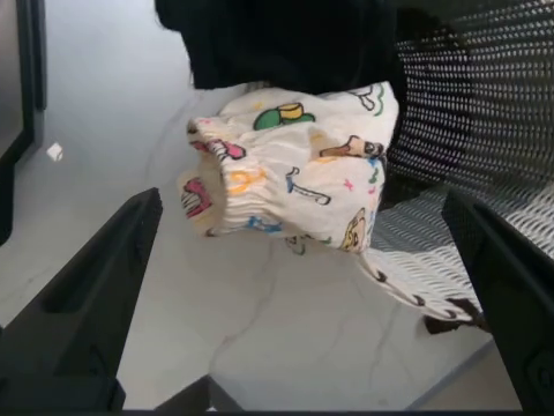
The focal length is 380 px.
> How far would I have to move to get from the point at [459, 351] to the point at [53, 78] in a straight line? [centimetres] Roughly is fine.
I get 122 cm.
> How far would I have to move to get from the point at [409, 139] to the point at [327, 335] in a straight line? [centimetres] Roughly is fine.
I get 52 cm.
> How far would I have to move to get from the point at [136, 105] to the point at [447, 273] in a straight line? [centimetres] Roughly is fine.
I get 53 cm.
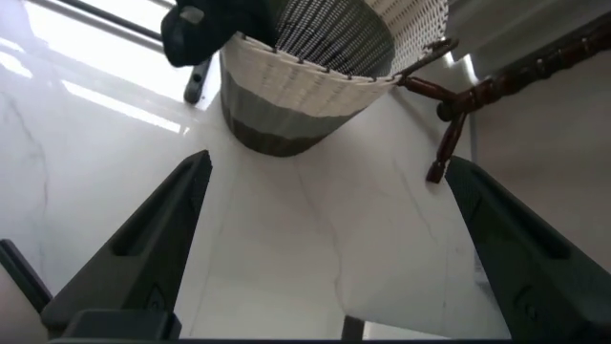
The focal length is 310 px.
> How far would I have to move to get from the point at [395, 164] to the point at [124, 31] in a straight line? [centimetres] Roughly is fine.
I get 92 cm.
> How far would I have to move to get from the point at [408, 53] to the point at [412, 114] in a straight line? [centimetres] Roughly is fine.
I get 53 cm.
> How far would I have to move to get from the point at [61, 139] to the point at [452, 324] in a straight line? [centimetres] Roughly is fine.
I get 129 cm.
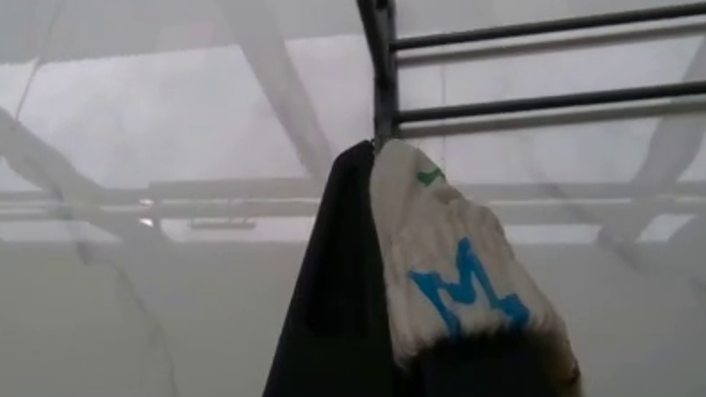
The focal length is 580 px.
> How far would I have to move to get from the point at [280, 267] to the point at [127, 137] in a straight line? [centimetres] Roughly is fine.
I get 38 cm.
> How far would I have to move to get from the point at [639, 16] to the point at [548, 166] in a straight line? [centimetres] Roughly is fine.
I get 29 cm.
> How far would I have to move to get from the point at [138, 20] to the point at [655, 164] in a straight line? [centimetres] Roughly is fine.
I get 93 cm.
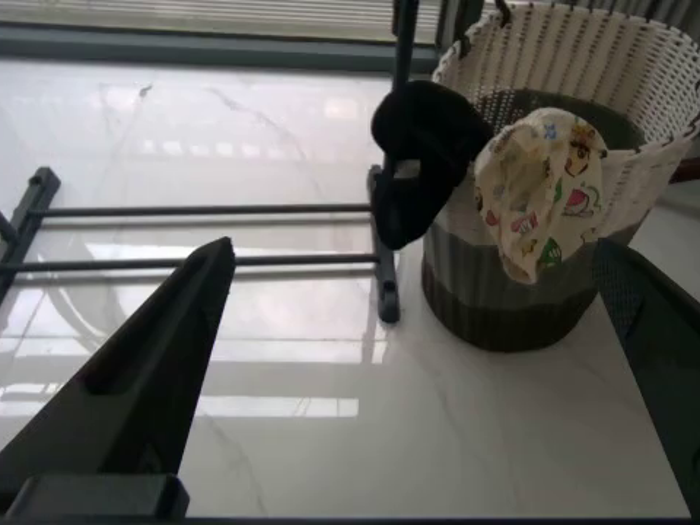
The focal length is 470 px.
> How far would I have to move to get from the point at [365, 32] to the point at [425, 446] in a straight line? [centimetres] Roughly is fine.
I get 117 cm.
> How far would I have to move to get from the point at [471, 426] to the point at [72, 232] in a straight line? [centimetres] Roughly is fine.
I get 85 cm.
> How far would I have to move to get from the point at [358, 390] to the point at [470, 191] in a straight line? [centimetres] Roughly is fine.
I get 41 cm.
